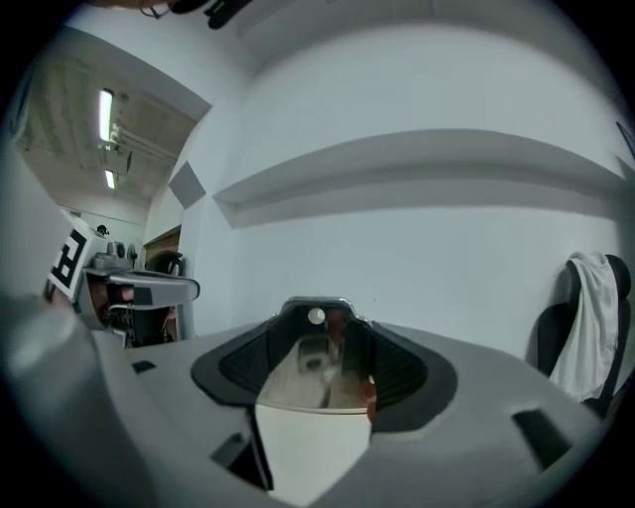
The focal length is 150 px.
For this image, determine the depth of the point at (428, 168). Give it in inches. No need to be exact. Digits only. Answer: 17
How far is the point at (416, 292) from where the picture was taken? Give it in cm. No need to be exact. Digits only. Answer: 40
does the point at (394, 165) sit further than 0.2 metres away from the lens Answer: Yes.
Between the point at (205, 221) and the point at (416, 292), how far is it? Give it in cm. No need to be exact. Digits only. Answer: 98
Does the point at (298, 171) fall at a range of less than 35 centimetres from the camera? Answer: No.
